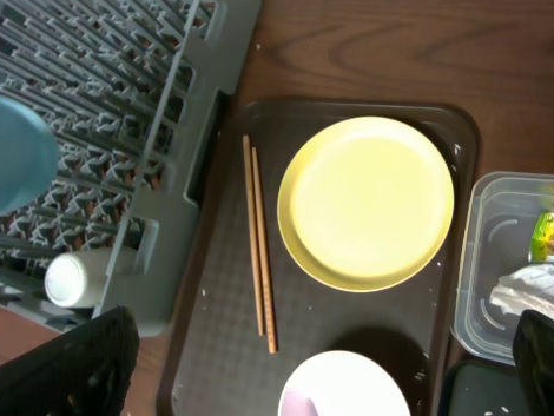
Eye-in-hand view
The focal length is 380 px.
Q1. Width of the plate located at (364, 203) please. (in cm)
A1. 18.7

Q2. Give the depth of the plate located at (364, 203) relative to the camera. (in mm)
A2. 413

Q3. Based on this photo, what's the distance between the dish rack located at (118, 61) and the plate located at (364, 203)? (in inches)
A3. 17.3

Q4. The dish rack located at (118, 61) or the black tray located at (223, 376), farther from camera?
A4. dish rack

